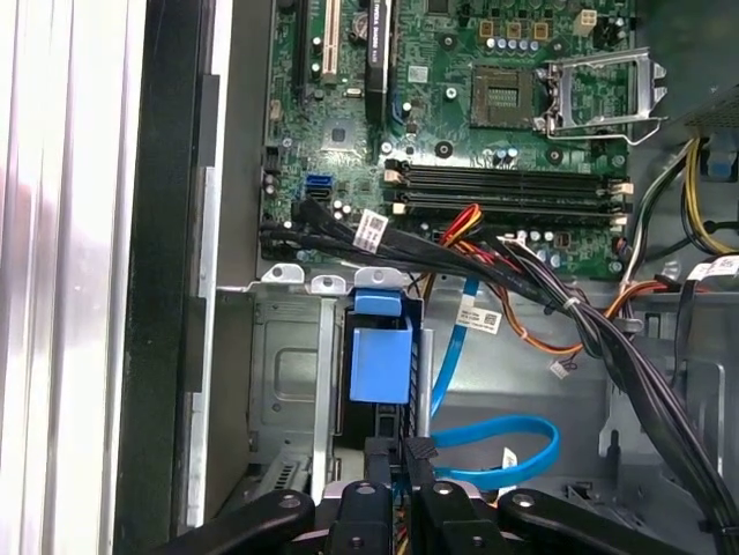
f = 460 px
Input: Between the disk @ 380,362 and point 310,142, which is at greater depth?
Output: point 310,142
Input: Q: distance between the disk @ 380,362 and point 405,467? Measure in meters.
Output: 0.038 m
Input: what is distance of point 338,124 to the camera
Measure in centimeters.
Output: 31.0 cm
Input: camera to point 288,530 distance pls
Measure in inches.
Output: 4.0 in
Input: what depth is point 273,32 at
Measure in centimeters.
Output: 31.3 cm
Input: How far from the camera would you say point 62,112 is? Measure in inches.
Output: 12.9 in
